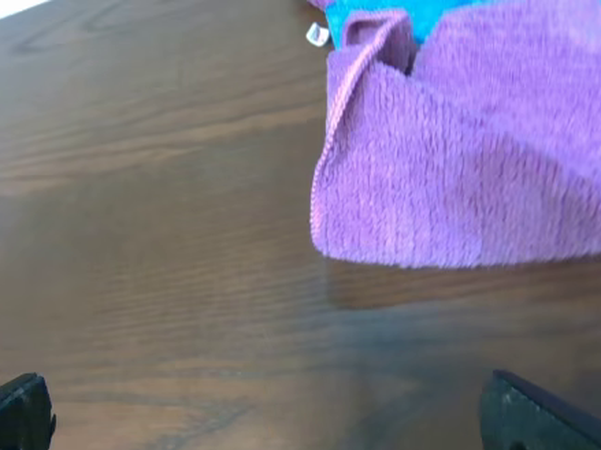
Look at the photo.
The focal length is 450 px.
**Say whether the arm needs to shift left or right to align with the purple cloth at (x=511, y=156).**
Right

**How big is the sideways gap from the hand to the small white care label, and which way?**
Right 1.8 inches

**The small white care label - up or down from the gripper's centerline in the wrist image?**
Up

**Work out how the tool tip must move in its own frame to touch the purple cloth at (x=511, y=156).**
Right 4.0 inches, up 1.2 inches, forward 4.1 inches

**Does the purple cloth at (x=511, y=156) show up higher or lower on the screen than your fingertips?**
Higher

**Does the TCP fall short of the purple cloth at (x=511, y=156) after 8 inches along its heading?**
No

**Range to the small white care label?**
13.5 inches

